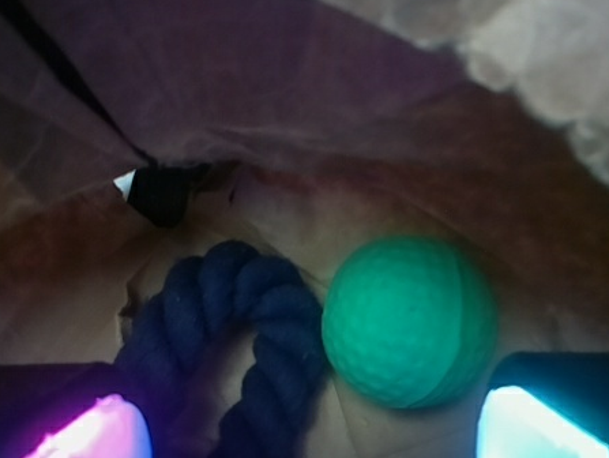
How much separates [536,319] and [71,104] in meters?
0.119

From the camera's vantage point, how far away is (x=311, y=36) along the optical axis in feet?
0.205

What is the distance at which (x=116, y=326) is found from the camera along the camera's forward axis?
0.116m

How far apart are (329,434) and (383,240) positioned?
49 mm

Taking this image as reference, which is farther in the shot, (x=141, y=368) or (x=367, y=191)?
(x=367, y=191)

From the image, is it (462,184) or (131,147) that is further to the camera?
(462,184)

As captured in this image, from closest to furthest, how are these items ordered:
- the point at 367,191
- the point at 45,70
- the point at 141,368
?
1. the point at 45,70
2. the point at 141,368
3. the point at 367,191

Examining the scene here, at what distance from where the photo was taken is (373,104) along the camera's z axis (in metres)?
0.076

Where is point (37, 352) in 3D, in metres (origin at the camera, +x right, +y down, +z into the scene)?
(-0.069, 0.032, 0.112)

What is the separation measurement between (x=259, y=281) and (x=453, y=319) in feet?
0.144

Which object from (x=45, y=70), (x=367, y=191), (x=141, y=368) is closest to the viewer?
(x=45, y=70)

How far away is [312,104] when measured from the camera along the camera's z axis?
7.6 cm

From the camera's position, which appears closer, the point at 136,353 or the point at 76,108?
the point at 76,108

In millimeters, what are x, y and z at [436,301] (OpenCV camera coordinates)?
(28, 15, 93)

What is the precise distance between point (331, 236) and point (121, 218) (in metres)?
0.060

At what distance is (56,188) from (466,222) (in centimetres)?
9.4

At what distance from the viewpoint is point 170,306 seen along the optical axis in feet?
0.321

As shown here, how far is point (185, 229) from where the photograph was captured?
13.0 cm

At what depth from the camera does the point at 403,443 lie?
0.108 m

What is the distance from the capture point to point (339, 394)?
0.369 ft

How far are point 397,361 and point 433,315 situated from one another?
0.040 feet

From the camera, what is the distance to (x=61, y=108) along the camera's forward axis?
65 millimetres

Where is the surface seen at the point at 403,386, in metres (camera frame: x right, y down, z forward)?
(0.021, 0.033, 0.093)
